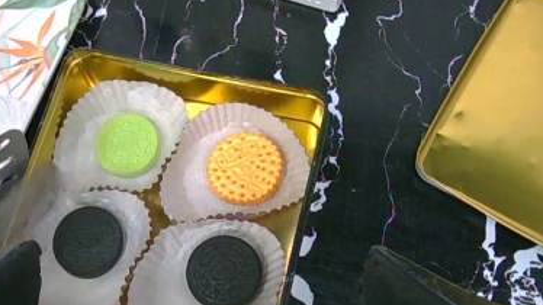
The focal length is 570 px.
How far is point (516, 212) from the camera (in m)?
0.344
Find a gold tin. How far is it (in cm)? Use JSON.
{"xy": [540, 137], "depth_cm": 35.5}
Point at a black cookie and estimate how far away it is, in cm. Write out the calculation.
Position in the image: (89, 234)
Endpoints: (63, 267), (114, 216)
Apparent size = sqrt((114 - 63)^2 + (267 - 216)^2) = 72 px
Actual size: about 4.6 cm
Depth = focal length * actual size / apparent size = 570 * 4.6 / 72 = 36.4 cm
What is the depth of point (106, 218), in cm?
36.3
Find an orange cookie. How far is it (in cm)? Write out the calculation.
Position in the image: (244, 164)
Endpoints: (208, 168), (283, 168)
Apparent size = 283 - 208 = 75 px
Actual size: about 4.8 cm
Depth = focal length * actual size / apparent size = 570 * 4.8 / 75 = 36.5 cm
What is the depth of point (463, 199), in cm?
34.5
